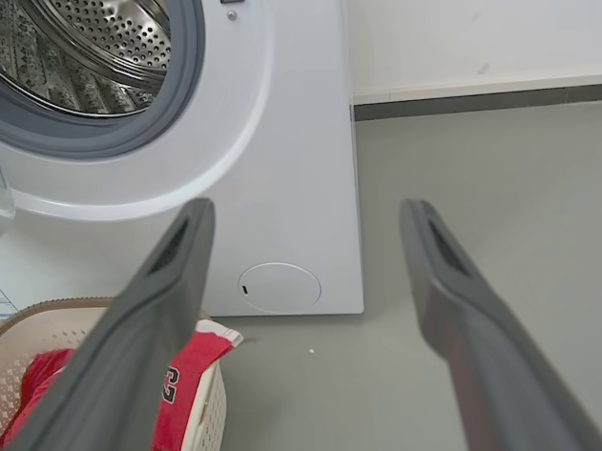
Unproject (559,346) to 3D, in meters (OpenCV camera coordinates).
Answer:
(0.346, 0.162, 0.644)

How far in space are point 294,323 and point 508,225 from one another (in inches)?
16.12

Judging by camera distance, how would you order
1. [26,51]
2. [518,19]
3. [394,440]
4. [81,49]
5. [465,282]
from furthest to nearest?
[518,19]
[81,49]
[26,51]
[394,440]
[465,282]

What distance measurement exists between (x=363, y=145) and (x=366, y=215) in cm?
23.1

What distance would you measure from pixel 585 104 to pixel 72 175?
1081mm

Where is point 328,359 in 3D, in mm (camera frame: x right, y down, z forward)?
(37, 187, 677)

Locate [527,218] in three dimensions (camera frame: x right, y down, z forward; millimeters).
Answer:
(394, -13, 826)

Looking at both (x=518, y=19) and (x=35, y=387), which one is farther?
(x=518, y=19)

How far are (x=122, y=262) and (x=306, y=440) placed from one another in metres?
0.329

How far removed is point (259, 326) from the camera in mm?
728

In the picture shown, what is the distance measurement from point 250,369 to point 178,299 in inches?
24.51

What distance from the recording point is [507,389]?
0.236ft

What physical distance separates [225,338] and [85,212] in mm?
246

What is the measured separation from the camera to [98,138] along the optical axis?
52.7cm

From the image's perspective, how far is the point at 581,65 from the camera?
1.004 m

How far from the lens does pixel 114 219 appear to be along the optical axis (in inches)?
22.93

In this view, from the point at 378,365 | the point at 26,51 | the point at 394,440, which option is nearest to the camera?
the point at 394,440

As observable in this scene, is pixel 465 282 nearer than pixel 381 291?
Yes

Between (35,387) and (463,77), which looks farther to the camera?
(463,77)

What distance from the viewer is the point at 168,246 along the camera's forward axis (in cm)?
9.8

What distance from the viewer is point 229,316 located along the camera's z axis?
70.8 centimetres

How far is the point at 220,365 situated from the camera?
2.257 ft

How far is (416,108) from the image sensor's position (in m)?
1.102
